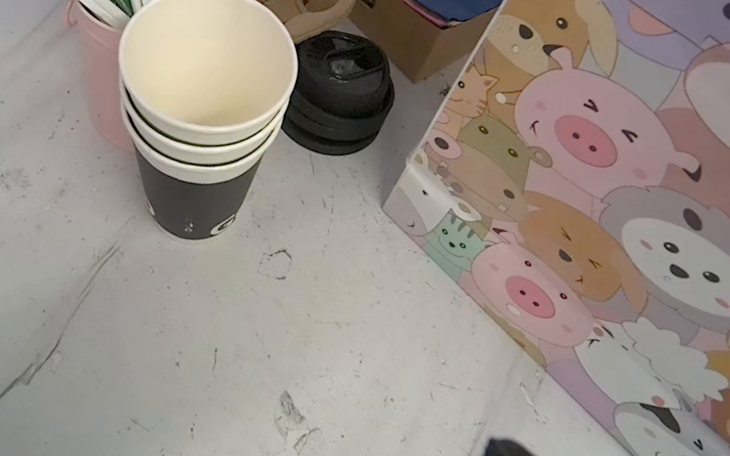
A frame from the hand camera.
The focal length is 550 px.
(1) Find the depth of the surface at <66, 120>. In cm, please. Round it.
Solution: Looks like 37 cm.
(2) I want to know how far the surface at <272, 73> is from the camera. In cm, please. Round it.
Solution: Approximately 28 cm.
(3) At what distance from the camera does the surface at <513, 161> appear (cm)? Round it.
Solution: Estimated at 32 cm.
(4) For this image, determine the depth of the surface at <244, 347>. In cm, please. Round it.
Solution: I'd say 34 cm.
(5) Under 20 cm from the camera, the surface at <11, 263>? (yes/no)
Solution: No.
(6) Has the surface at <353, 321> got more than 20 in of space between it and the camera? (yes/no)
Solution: No.
